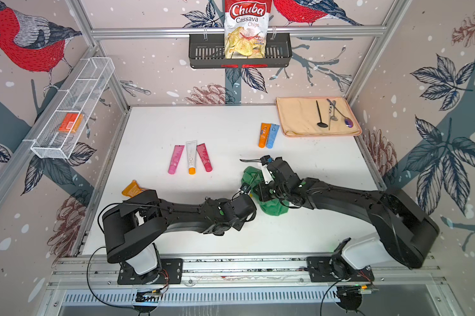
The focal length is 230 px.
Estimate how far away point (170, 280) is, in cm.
73.0
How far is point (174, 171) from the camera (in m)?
0.975
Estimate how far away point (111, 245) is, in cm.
43.4
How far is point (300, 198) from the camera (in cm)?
63.9
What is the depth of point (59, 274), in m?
0.762
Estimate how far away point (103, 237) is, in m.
0.825
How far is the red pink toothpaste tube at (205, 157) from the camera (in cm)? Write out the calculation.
Real size ≈ 13.9 cm
Opposite edges: (199, 143), (211, 171)
Size in the image = √((211 - 199)² + (171 - 143)²) = 30 px
Distance from the camera = focal length · real size / size in the image = 230 · 13.9 / 30 = 106.6 cm
